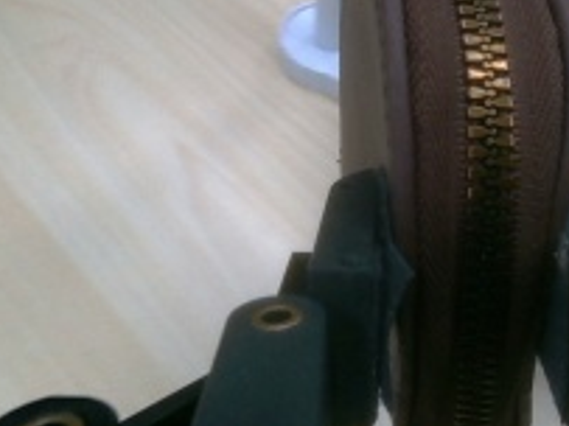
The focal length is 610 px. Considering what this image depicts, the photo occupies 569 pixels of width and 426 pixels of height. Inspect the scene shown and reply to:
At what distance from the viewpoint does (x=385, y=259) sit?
82 mm

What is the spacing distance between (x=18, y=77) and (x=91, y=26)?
4.8cm

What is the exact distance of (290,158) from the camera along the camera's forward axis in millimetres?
312

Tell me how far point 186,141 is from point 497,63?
0.836ft

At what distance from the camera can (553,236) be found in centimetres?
7.9

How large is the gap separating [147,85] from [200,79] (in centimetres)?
2.7

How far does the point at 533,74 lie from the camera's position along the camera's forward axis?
0.074 m

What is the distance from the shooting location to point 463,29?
0.076 meters

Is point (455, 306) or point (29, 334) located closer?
point (455, 306)

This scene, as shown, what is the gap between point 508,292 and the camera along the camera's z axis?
0.080m

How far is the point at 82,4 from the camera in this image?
364 mm

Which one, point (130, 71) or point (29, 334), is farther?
point (130, 71)

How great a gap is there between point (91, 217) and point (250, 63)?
118mm

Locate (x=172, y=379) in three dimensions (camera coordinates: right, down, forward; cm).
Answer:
(-4.3, 6.6, 26.0)

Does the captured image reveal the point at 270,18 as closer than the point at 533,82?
No

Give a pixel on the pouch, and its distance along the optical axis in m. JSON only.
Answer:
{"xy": [463, 135], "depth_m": 0.075}

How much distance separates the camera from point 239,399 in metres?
0.059

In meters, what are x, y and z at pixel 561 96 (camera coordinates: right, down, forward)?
(0.037, -0.016, 0.076)
